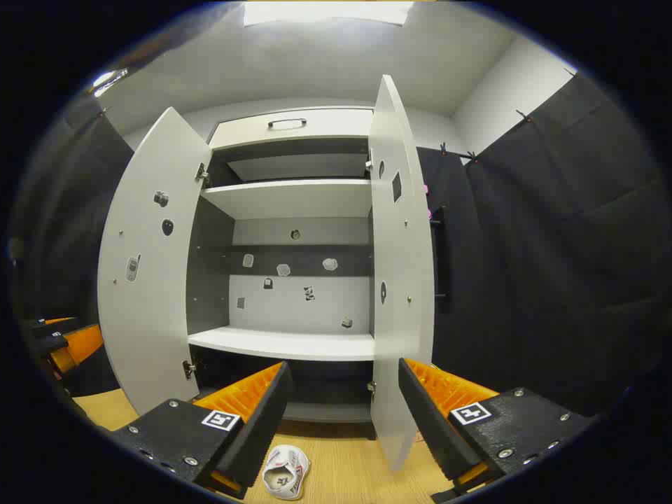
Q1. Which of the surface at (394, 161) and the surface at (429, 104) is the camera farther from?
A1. The surface at (429, 104).

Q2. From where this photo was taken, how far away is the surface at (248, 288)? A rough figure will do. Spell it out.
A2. Seventy-six centimetres.

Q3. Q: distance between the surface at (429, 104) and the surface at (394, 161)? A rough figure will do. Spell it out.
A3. Two hundred fourteen centimetres.

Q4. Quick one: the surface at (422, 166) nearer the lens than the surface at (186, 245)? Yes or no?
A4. No.

